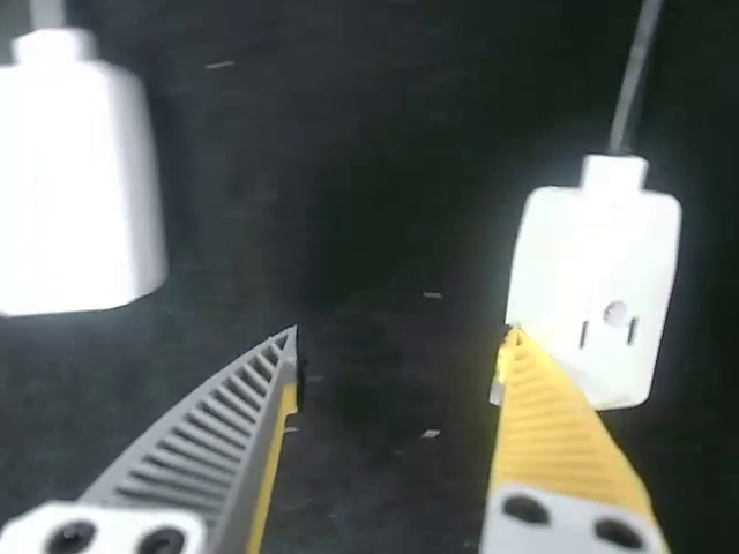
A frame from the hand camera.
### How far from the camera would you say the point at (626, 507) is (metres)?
Close to 0.076 m.

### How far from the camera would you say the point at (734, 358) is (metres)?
Close to 0.137 m.

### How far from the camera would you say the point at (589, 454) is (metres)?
Close to 0.087 m.

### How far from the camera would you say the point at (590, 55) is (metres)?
Close to 0.120 m.

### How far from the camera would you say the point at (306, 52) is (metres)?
Close to 0.120 m.

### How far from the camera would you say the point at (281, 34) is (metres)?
Close to 0.119 m.

